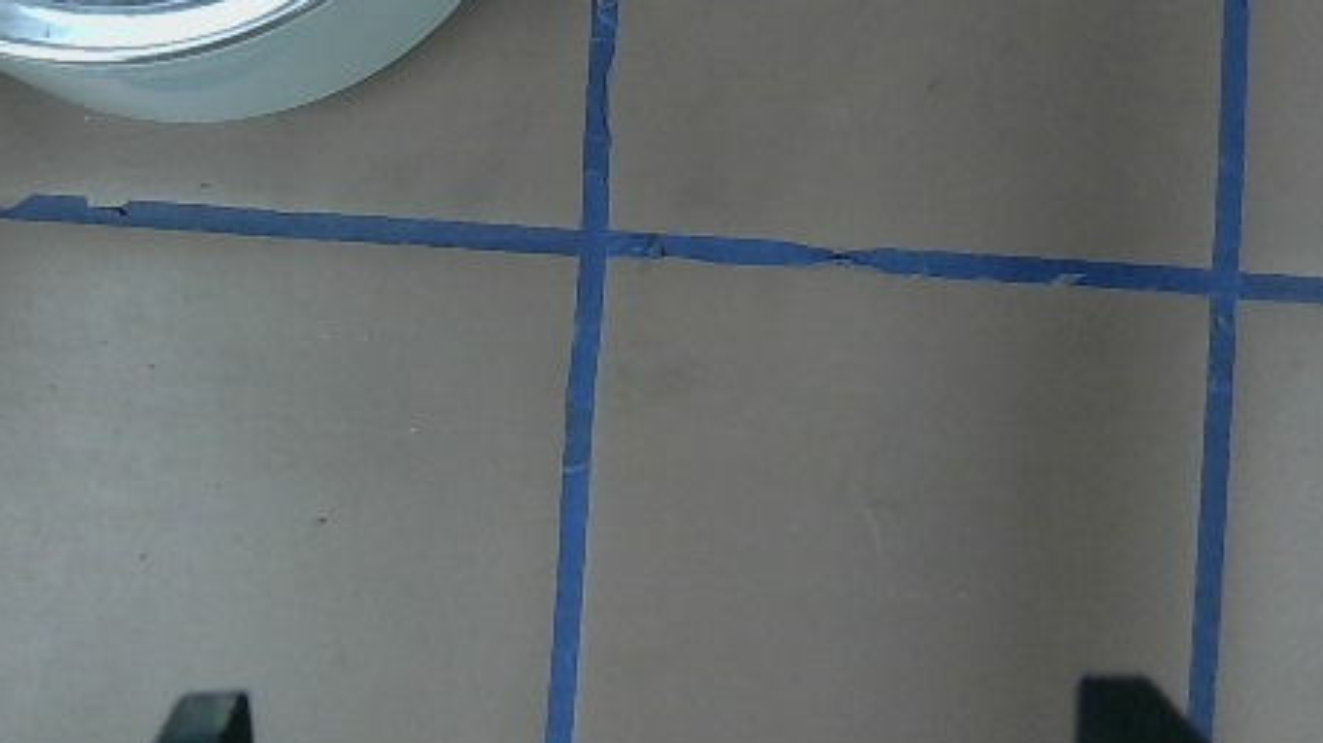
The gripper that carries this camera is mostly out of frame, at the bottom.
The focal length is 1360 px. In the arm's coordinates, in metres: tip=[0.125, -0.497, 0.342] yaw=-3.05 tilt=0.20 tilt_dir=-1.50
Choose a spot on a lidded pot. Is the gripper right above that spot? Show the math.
Lidded pot: pixel (202, 68)
Where the gripper would land: (592, 465)
Gap right in the picture ≈ -0.113 m
Gap up in the picture ≈ 0.127 m
Picture right, in the arm's axes = (cos(yaw), sin(yaw)) = (cos(-3.05), sin(-3.05)) = (-0.996, -0.091)
Picture up, in the arm's axes = (-sin(yaw), cos(yaw)) = (0.091, -0.996)
Move = gap right × picture right + gap up × picture up = -0.113 × (-0.996, -0.091) + 0.127 × (0.091, -0.996) = (0.124, -0.116) m
New position = tip + move = (0.125, -0.497) + (0.124, -0.116) = (0.249, -0.613) m
Length of the move = √(0.124² + (-0.116)²) = 0.170 m
Lined up (within 0.02 m)? 0.170 ≥ 0.02, so no
